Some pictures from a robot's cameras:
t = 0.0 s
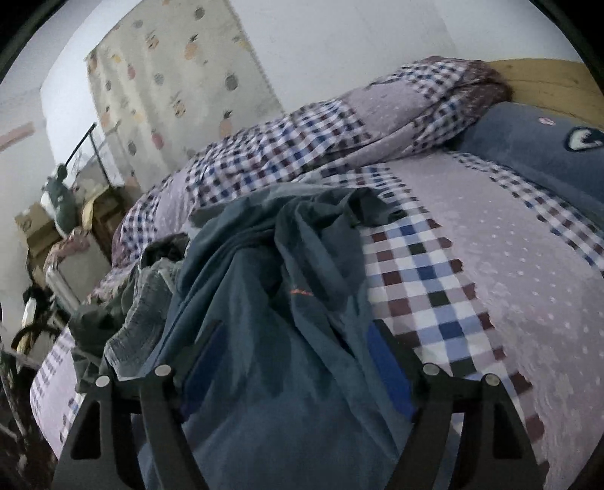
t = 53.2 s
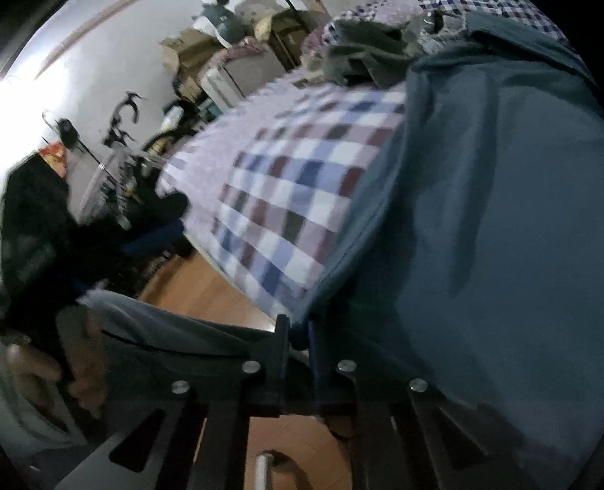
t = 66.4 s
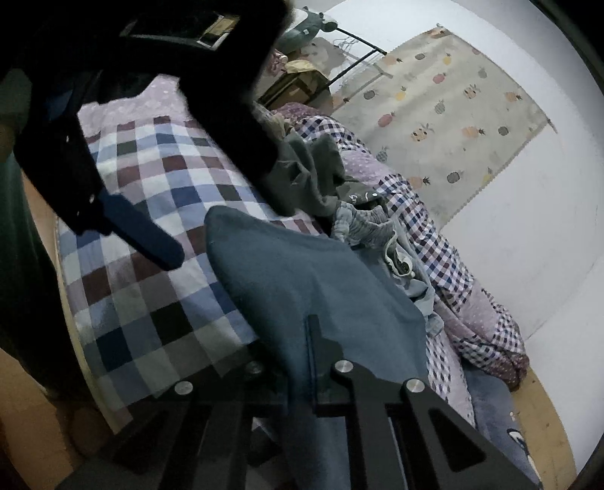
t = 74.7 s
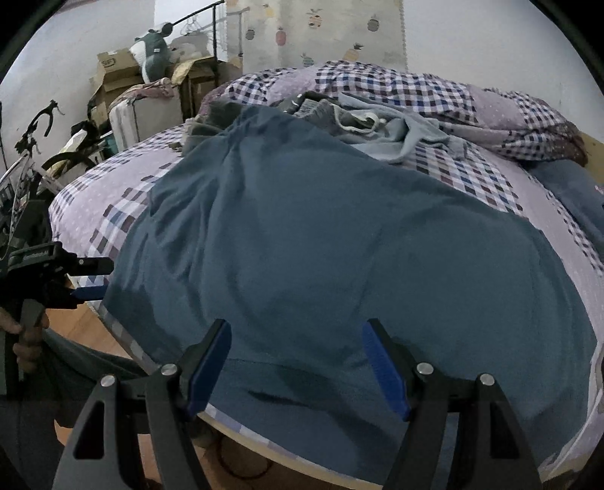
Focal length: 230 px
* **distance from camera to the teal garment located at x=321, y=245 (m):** 0.182
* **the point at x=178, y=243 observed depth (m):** 0.204
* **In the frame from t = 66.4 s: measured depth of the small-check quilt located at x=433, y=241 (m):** 0.834
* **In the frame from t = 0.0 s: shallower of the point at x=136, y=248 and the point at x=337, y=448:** point at x=337, y=448
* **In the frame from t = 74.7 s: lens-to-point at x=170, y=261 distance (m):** 0.195
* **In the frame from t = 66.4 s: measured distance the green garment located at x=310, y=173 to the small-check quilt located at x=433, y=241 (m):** 0.787
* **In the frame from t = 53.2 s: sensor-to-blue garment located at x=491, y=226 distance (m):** 0.088
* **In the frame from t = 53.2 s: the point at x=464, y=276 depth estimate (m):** 0.093
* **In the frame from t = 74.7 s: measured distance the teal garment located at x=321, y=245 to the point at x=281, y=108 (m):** 0.438
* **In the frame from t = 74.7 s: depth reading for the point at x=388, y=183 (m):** 0.219
